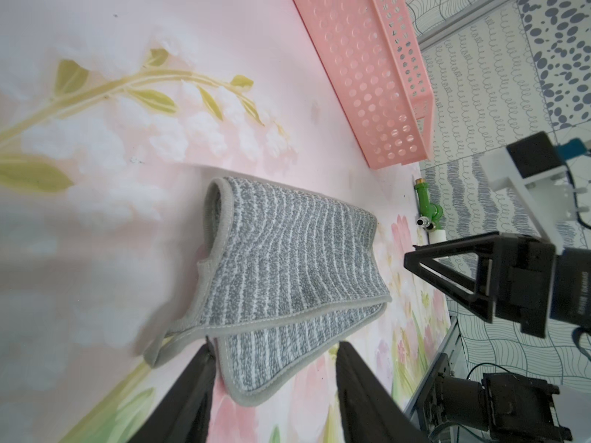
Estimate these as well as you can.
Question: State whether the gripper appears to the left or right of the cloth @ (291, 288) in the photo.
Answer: left

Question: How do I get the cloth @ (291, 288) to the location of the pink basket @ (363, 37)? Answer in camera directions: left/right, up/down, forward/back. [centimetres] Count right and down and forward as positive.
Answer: 9.3, -25.5, 10.9

